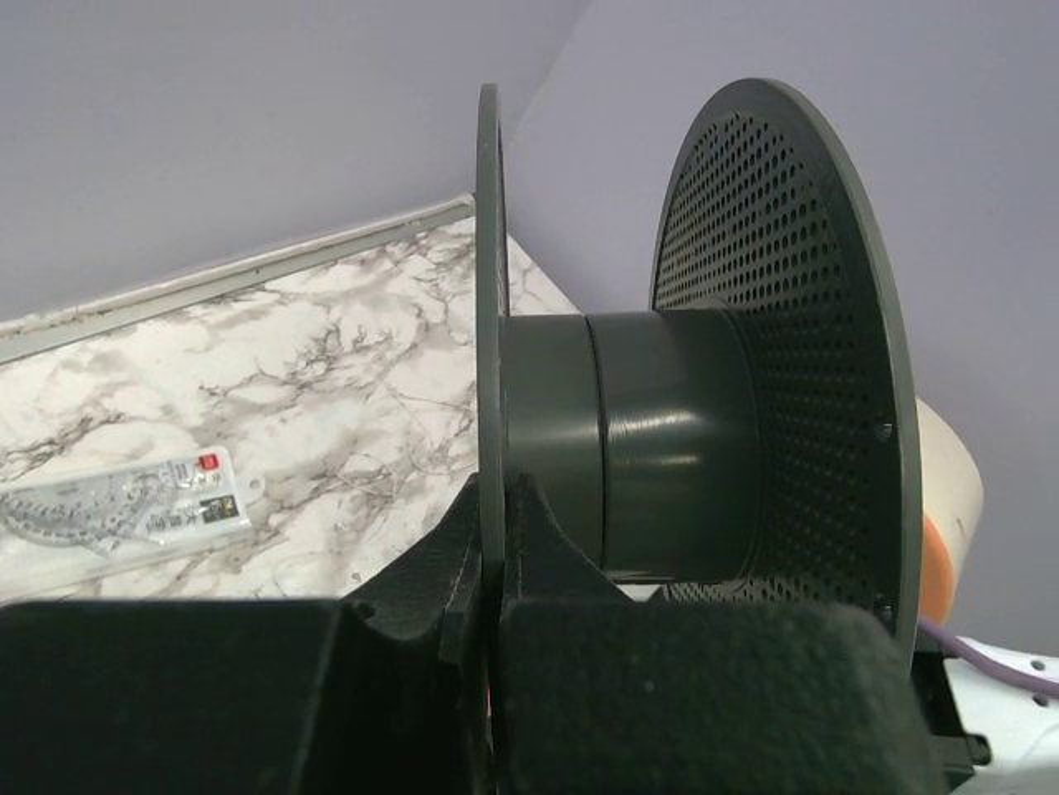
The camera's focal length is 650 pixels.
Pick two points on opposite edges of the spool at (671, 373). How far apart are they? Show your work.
Actual span ≈ 7.6 cm
Edges: (479, 378), (909, 367)
Span in pixels = √((909 - 479)² + (378 - 367)²) = 430 px
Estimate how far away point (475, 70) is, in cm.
68.5
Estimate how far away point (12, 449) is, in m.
0.453
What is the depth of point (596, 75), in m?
0.757
